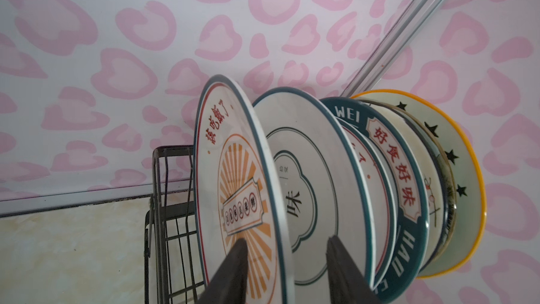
In gripper-forward terms, how far away is the white plate at [314, 170] from the tips?
Answer:
The white plate at [314, 170]: 7.2 cm.
For the next grasp on the white plate at [314, 170], shift left or shift right?
Answer:
Looks like right.
Compute the distance along the gripper's forward axis from the finger tips to the dark-rimmed plate at [401, 248].
Answer:
4.6 cm in the pointing direction.
Looking at the image, does the dark-rimmed plate at [401, 248] sit to the right of the end effector?
Answer:
Yes
